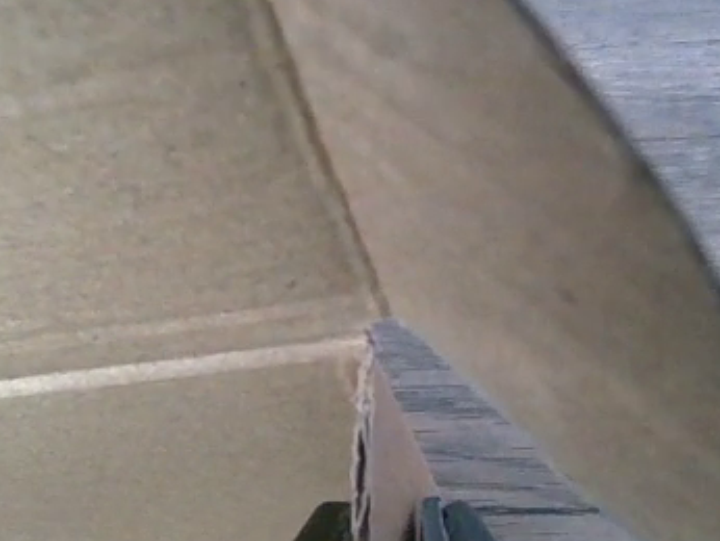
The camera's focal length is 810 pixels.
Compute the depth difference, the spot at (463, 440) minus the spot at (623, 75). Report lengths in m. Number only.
-0.049
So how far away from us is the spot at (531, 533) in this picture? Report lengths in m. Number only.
0.193
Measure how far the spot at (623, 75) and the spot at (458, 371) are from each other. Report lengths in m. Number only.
0.117
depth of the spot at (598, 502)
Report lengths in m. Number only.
0.190
